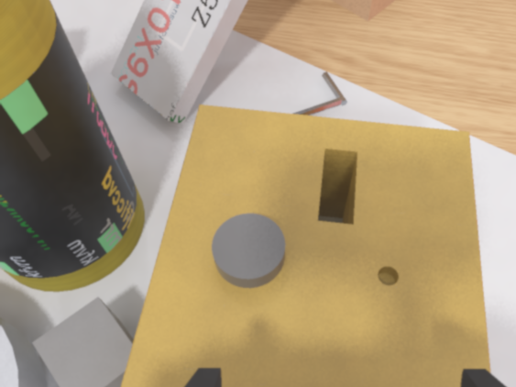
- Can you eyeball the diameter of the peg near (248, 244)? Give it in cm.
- 2 cm
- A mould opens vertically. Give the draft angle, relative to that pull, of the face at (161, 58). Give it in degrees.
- 48°
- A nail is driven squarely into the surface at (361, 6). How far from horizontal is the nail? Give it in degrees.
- 0°
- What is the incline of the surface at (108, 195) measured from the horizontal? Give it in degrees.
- 90°
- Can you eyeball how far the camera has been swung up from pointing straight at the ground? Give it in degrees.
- 33°
